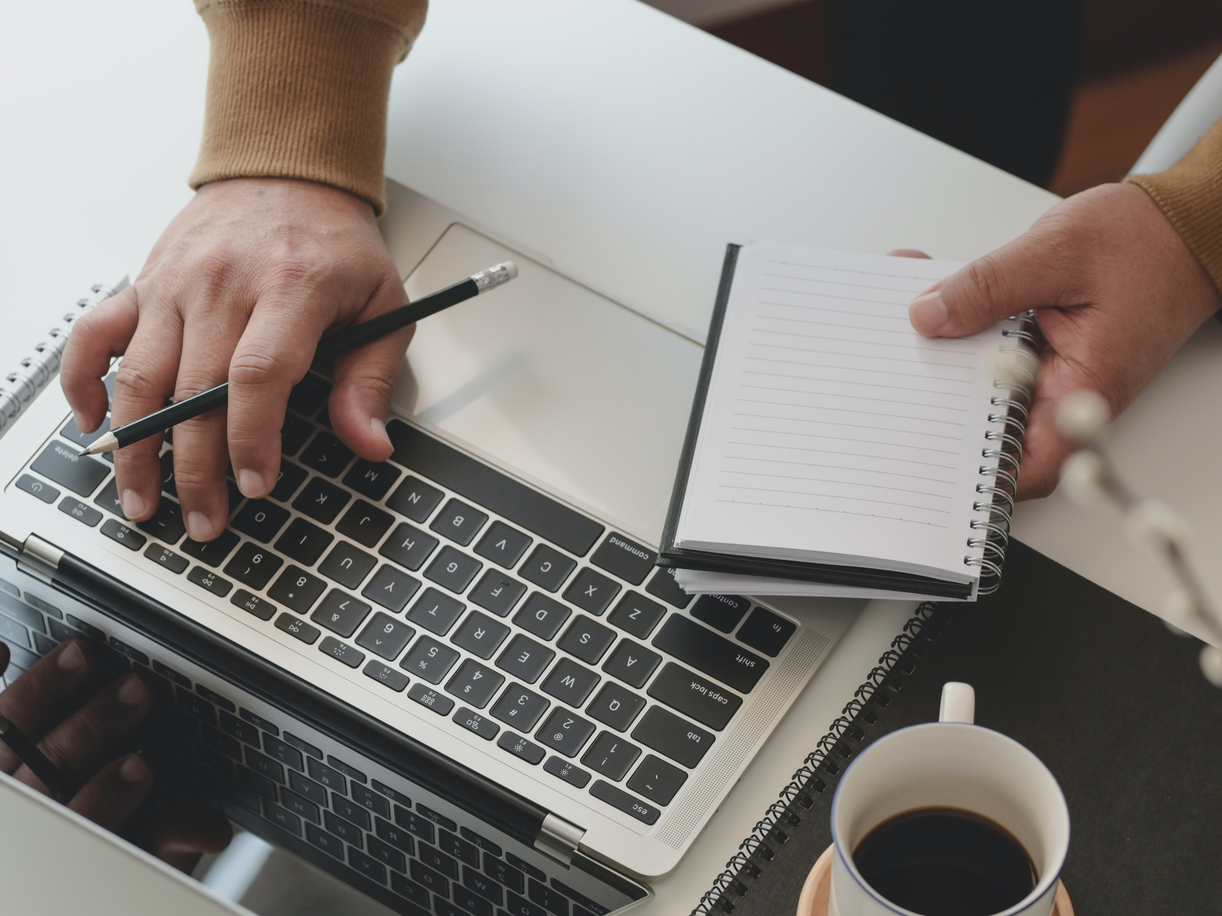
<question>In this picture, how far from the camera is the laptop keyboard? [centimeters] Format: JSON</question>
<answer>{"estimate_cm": 62.0}</answer>
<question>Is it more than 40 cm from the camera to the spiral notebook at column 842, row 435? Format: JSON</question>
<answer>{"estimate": true}</answer>
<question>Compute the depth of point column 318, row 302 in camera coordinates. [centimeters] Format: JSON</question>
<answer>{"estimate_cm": 66.3}</answer>
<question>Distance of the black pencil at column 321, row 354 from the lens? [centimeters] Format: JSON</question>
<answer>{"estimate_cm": 65.9}</answer>
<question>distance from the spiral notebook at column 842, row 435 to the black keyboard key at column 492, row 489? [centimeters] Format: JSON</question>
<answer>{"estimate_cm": 12.6}</answer>
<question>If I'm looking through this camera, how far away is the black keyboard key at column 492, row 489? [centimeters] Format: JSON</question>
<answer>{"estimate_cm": 64.8}</answer>
